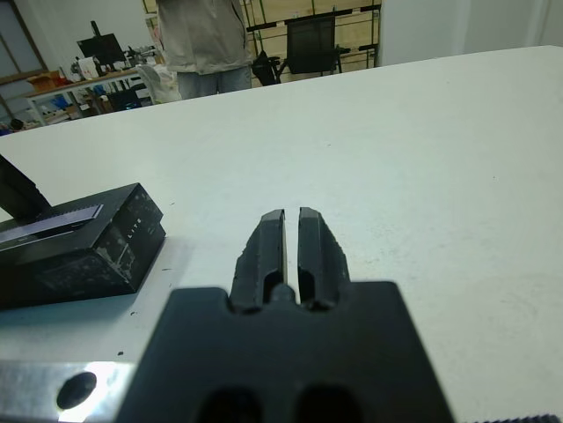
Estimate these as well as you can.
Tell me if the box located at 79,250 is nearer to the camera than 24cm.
Yes.

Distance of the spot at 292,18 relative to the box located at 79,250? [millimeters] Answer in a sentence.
The box located at 79,250 and the spot at 292,18 are 2748mm apart.

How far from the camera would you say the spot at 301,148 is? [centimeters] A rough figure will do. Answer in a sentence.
The distance between the lens and the spot at 301,148 is 27cm.

